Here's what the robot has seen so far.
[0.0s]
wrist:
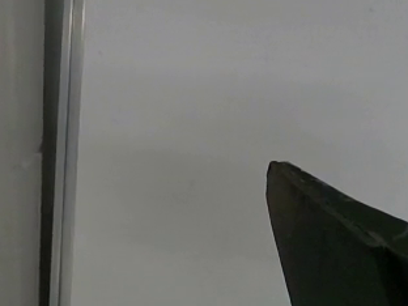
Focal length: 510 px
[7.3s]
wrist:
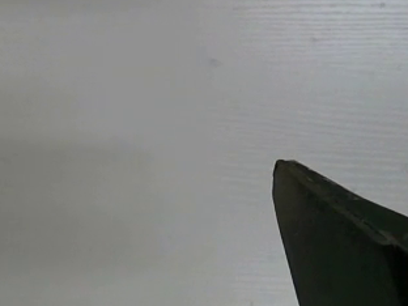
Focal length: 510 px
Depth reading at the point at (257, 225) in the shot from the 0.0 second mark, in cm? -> 33.9 cm.
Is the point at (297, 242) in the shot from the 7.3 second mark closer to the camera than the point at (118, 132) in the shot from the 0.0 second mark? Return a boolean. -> True
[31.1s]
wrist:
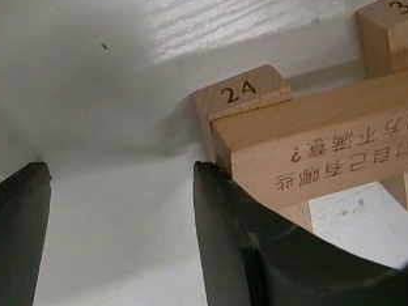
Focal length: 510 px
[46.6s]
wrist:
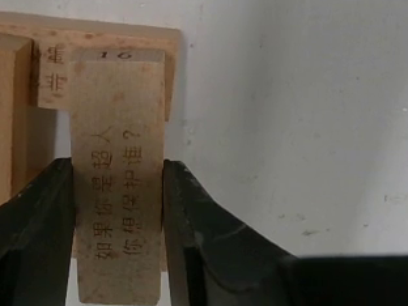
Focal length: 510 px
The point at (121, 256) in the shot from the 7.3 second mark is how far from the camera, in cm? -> 32.2 cm.
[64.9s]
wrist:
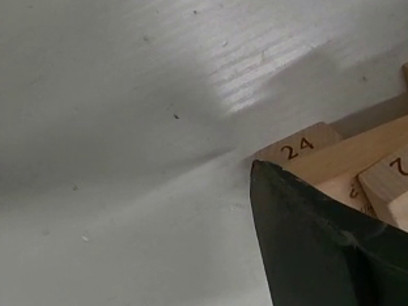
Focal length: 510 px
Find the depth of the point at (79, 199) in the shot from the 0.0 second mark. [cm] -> 40.4 cm.
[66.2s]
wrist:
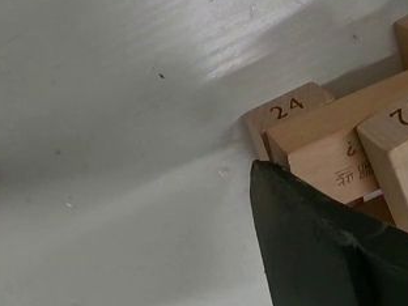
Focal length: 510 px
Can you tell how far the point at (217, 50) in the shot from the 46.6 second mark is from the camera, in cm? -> 15.2 cm.
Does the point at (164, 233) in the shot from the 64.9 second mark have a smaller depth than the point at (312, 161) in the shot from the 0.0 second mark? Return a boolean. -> True
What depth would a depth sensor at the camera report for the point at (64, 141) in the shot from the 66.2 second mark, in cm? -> 14.5 cm.
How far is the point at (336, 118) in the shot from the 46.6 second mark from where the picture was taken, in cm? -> 16.1 cm.
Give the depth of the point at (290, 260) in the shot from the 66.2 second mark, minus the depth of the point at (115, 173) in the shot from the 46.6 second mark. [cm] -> -2.3 cm.
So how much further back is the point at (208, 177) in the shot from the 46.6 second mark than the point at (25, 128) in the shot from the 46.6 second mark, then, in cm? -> 2.7 cm.
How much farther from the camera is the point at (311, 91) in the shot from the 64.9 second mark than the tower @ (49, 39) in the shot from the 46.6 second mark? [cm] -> 2.5 cm.
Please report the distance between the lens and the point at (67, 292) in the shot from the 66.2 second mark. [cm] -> 17.3 cm.
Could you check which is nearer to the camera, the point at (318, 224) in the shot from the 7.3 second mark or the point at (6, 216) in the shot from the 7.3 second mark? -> The point at (318, 224) in the shot from the 7.3 second mark.
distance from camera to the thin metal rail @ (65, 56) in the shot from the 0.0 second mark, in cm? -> 43.7 cm.
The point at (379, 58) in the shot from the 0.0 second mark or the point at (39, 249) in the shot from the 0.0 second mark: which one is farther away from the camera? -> The point at (39, 249) in the shot from the 0.0 second mark.
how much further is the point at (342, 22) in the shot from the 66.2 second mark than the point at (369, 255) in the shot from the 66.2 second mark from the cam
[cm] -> 7.1 cm.
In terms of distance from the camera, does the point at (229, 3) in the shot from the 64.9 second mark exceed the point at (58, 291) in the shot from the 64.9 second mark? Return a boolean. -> False
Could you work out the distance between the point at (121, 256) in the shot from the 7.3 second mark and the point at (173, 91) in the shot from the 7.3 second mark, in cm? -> 10.9 cm.
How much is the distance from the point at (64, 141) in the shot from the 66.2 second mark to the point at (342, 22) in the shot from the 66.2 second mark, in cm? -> 8.8 cm.
